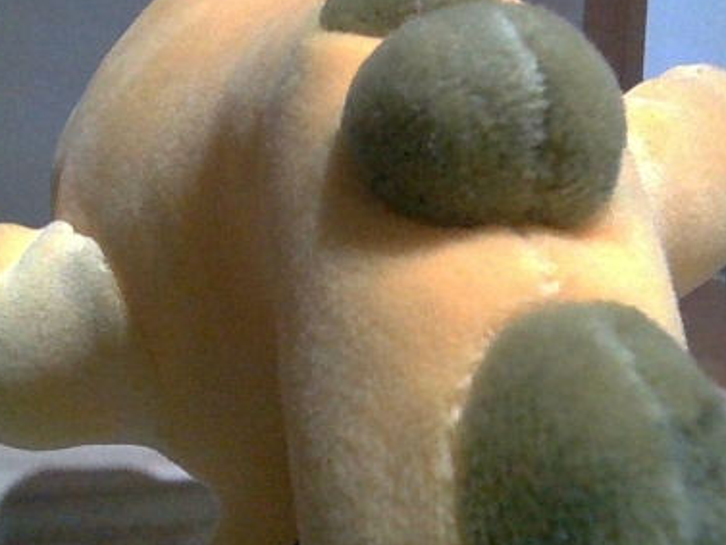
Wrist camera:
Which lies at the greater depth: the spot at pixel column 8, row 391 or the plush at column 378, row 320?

The spot at pixel column 8, row 391

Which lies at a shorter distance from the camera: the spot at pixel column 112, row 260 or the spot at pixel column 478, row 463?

The spot at pixel column 478, row 463

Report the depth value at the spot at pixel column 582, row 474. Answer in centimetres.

4.8 centimetres

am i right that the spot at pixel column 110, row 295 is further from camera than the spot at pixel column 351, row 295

Yes

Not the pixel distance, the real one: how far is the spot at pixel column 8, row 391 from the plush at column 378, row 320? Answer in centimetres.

10.4 centimetres

